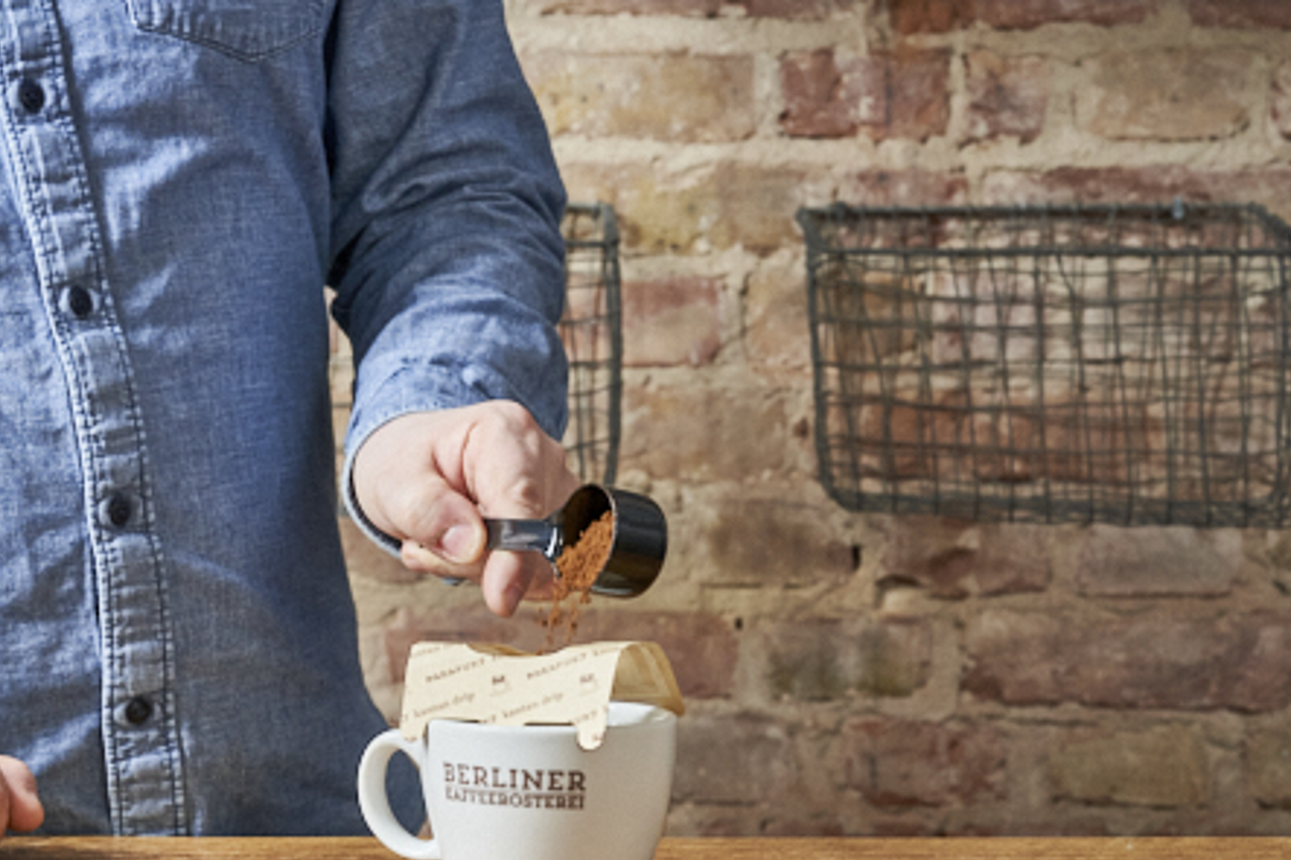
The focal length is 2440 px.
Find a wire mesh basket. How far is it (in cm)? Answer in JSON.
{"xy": [1062, 360], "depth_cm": 174.6}
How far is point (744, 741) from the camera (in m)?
1.817
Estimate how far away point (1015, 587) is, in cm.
179.9
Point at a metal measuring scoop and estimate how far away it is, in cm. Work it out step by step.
Position in the image: (578, 517)
Edges: (485, 523), (668, 543)
Apparent span = sqrt((668 - 485)^2 + (543 - 523)^2) = 184 px
Real span ≈ 7.8 cm
Depth = focal length * real span / apparent span = 2440 * 7.8 / 184 = 103.4 cm
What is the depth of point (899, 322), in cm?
171.5
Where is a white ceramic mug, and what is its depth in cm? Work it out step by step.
Position in the image: (534, 814)
Edges: (362, 808), (662, 817)
Apparent span = sqrt((662 - 362)^2 + (817 - 808)^2) = 300 px
Real span ≈ 12.0 cm
Depth = focal length * real span / apparent span = 2440 * 12.0 / 300 = 97.6 cm
